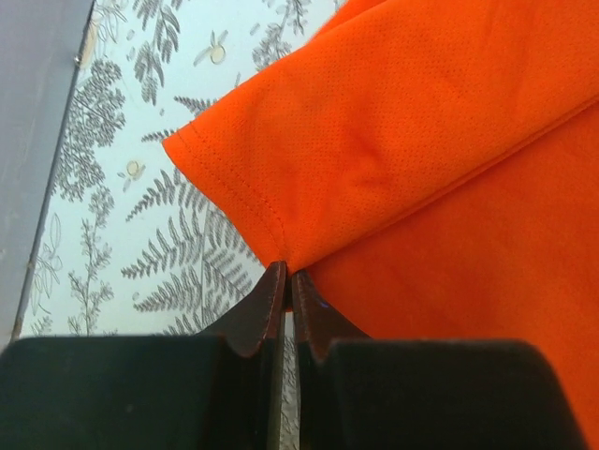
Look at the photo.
what is distance of the spot at pixel 547,69 to the camera
(A) 7 in
(B) 5 in
Answer: B
The spot at pixel 452,142 nearer to the lens than the spot at pixel 121,216?
(A) No
(B) Yes
Answer: B
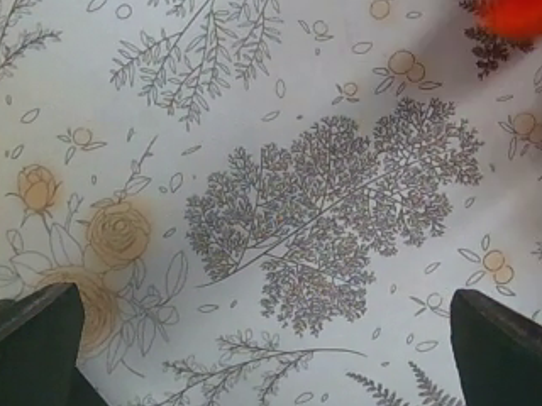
what is distance of the spot at pixel 278,76 to the camera
(A) 3 in
(B) 5 in
(C) 11 in
(D) 1 in
Answer: C
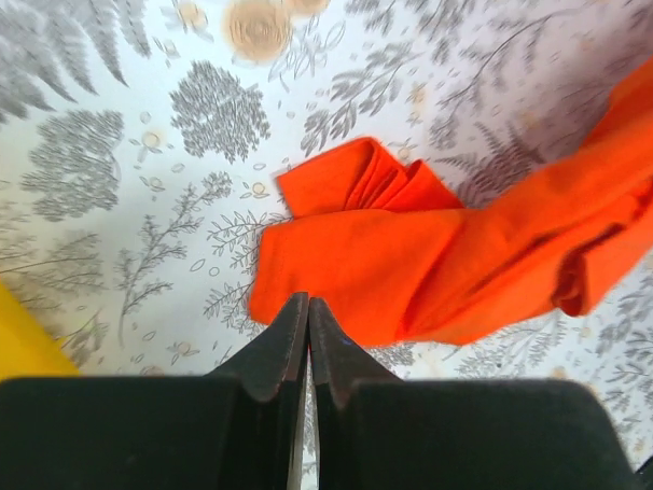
what is distance of the spot at pixel 148,88 to the camera
(A) 30 in
(B) 17 in
(C) 10 in
(D) 53 in
Answer: C
